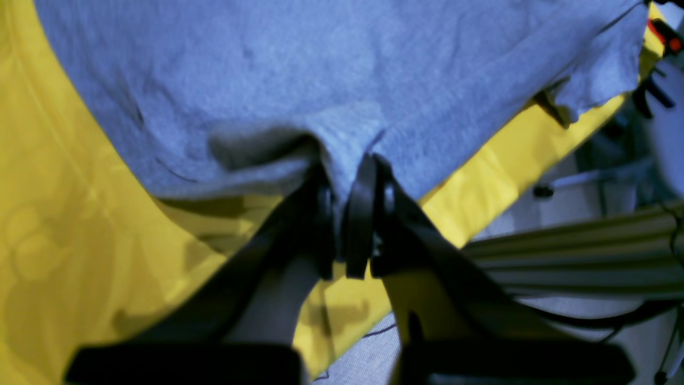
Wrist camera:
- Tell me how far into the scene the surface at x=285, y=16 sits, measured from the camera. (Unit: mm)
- It's 303 millimetres away.
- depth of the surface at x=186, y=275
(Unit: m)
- 0.222 metres or so.
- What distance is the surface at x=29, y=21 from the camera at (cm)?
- I'd say 24.6 centimetres.
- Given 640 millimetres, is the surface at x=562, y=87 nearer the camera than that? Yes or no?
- yes
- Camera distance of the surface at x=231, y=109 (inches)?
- The surface at x=231, y=109 sits about 10.2 inches away.
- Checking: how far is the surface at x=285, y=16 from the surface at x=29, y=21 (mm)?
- Best guess: 224 millimetres.
